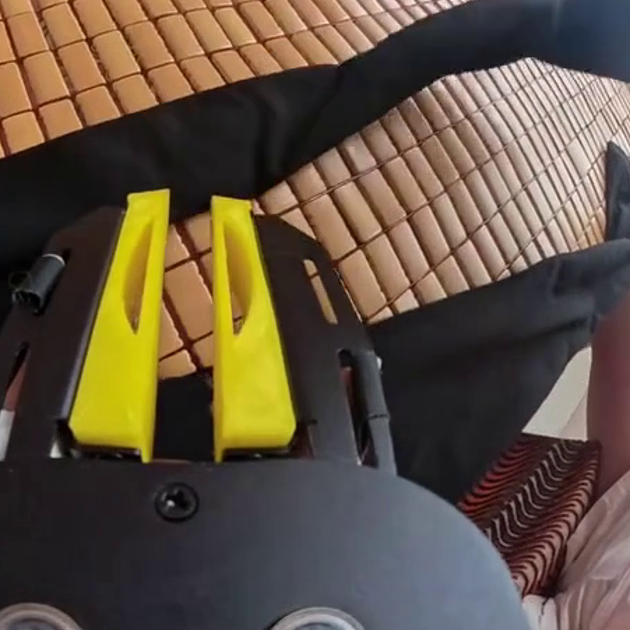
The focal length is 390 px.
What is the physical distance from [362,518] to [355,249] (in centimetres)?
21.6

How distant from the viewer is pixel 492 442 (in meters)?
0.299

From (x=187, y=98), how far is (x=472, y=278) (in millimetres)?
252

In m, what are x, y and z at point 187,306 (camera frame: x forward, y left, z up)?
(0.209, 0.068, 0.003)

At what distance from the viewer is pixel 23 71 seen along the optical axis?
0.534 feet

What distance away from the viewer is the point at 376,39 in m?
0.293

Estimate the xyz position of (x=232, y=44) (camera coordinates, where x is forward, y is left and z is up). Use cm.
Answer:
(23.3, 5.0, 19.3)

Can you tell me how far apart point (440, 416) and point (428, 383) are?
0.091ft

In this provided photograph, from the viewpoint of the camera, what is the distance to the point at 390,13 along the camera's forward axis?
30.8 cm

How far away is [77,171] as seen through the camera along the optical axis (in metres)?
0.174

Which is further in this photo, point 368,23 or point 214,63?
point 368,23

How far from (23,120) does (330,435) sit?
23.3 cm

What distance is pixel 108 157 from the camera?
0.597ft

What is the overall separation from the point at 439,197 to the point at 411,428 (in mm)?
169

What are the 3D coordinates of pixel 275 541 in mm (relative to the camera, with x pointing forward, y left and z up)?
(54, 3, -33)

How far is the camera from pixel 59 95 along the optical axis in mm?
175

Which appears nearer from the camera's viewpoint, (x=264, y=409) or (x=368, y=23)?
(x=264, y=409)

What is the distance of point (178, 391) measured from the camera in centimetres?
20.1

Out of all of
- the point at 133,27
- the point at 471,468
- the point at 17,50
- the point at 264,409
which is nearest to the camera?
the point at 264,409

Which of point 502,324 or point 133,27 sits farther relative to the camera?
point 502,324

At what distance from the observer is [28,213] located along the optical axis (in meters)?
0.161

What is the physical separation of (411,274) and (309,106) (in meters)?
0.137

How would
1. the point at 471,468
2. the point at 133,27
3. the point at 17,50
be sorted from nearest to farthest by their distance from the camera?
the point at 17,50, the point at 133,27, the point at 471,468
